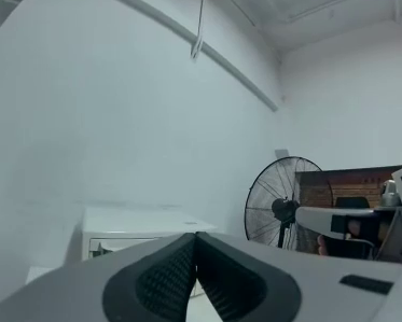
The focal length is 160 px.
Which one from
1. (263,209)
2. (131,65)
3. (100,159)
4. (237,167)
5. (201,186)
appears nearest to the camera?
(100,159)

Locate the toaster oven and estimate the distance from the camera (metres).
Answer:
[126,235], 0.358 metres

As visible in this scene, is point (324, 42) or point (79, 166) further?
point (324, 42)

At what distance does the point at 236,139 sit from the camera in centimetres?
120.9

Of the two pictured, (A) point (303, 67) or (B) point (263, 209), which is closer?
(B) point (263, 209)

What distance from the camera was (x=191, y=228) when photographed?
50.8 cm

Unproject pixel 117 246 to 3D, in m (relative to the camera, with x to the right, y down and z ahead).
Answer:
(-0.199, 0.212, 0.342)

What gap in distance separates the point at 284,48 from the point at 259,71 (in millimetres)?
897

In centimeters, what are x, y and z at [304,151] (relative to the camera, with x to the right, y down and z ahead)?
(108.0, -8.9, 155.2)

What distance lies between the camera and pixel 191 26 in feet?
2.915

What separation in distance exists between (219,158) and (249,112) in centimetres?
59.9

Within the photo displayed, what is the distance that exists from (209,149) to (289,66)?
5.955 feet

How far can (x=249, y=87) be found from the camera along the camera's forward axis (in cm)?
140.8

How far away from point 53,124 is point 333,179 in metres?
2.212

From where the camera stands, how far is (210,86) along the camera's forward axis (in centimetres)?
105.2

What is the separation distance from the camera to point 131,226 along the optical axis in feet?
1.375

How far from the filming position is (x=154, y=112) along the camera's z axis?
2.503 feet

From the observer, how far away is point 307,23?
1353mm
